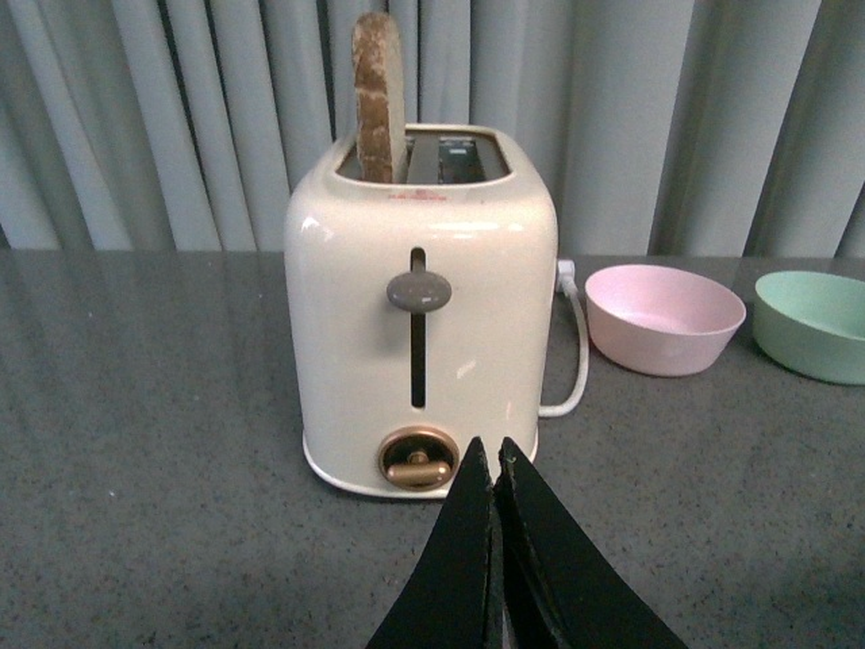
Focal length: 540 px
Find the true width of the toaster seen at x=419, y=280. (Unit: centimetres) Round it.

12 cm

